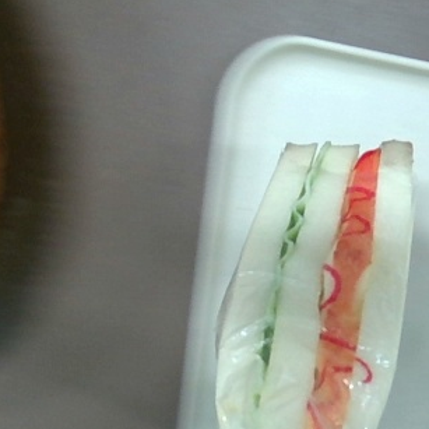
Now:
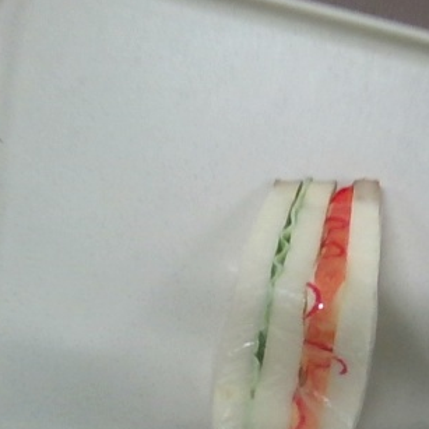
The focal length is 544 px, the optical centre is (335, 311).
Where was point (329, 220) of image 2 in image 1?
moved
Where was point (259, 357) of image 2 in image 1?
moved
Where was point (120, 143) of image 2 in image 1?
hidden
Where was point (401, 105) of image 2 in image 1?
out of view
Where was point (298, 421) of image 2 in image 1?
moved
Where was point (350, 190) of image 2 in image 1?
moved
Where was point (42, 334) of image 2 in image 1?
hidden
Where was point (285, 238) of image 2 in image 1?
moved
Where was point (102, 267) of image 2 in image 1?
hidden
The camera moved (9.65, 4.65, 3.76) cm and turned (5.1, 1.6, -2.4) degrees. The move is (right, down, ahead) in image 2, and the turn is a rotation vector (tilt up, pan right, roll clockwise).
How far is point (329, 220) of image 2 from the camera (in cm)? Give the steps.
In image 1: it moved, so can't triangulate
Depth ≈ 20.1 cm
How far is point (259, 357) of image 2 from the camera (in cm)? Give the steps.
In image 1: it moved, so can't triangulate
Depth ≈ 17.4 cm
